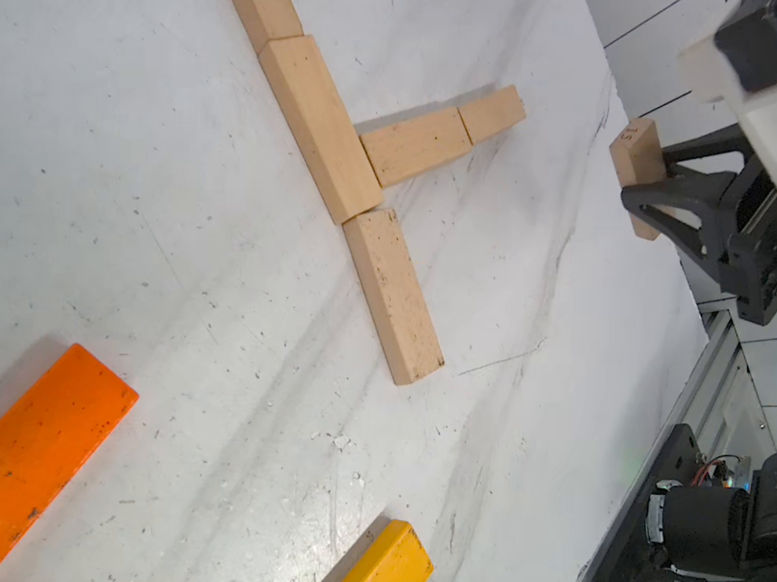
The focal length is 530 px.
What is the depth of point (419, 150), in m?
0.314
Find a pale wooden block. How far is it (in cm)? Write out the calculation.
Pixel: (375, 239)
Edge pixels: (366, 213), (421, 377)
Span in the image = √((421 − 366)² + (377 − 213)²) = 173 px
Physical span ≈ 8.7 cm
Distance from the camera = focal length × physical span / span in the image = 530 × 8.7 / 173 = 26.7 cm
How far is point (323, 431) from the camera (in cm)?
26.0
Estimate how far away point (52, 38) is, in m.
0.210
